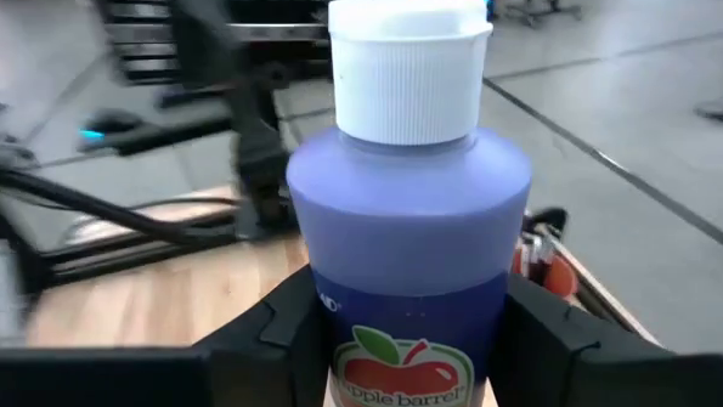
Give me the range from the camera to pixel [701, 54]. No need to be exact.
3.2 metres
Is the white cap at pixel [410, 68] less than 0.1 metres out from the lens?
yep
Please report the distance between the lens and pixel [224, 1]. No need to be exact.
0.2 metres
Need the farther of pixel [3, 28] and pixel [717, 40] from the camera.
pixel [3, 28]
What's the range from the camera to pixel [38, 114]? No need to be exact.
3.1 metres
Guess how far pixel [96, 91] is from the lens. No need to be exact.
3.5 metres
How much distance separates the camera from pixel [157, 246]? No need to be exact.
0.6 metres
